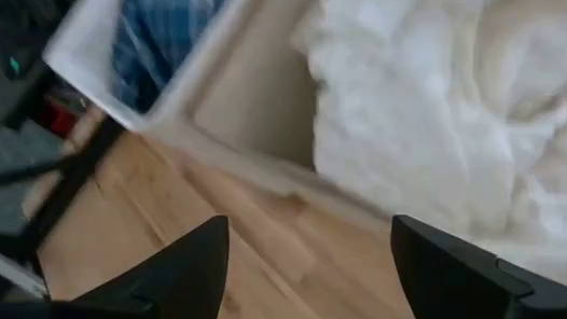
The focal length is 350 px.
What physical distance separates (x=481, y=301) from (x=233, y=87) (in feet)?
0.76

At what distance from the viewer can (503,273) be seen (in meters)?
0.07

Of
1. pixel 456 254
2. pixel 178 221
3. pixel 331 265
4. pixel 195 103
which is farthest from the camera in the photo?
pixel 178 221

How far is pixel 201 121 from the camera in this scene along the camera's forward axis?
263mm

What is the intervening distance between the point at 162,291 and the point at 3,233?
2.490 ft

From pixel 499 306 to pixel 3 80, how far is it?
4.388 ft

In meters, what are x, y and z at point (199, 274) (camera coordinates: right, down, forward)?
(-0.018, 0.025, 0.074)

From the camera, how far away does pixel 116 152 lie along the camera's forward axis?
66.1 centimetres

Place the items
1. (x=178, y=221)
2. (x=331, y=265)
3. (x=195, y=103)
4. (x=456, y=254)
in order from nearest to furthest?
(x=456, y=254)
(x=195, y=103)
(x=331, y=265)
(x=178, y=221)

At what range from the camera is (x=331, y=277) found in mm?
353

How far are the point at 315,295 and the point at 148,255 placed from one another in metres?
0.28

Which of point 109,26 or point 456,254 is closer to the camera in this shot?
point 456,254

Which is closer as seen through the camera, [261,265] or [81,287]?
[261,265]

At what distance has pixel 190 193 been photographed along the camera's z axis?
0.51 meters

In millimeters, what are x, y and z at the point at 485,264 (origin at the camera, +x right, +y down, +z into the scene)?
(41, 22, 71)

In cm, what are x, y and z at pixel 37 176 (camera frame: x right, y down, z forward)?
(-45.1, 3.1, 62.4)

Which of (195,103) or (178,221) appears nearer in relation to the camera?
(195,103)

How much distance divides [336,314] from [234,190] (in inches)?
8.24

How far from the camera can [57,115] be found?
0.99 metres

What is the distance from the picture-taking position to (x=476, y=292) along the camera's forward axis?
0.218 feet

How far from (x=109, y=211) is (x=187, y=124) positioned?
0.43 m

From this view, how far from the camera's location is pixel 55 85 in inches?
37.71

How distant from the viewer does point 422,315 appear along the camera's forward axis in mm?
84
